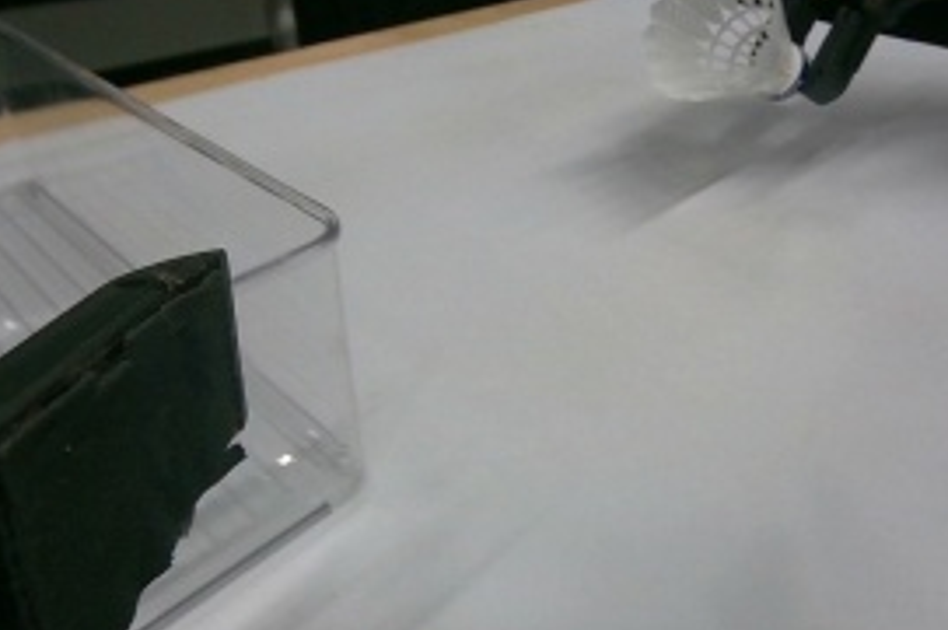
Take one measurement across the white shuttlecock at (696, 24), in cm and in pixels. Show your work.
Actual size ~ 5.8 cm
Edge pixels: (648, 27), (784, 21)
Apparent size = sqrt((784 - 648)**2 + (27 - 21)**2) = 136 px
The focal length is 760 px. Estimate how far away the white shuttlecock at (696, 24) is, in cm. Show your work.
Distance = focal length * actual size / apparent size = 760 * 5.8 / 136 = 32.4 cm
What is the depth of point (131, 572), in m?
0.069
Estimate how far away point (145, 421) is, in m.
0.071
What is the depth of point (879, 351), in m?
0.260
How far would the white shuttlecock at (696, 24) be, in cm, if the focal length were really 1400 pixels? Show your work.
Distance = focal length * actual size / apparent size = 1400 * 5.8 / 136 = 59.7 cm
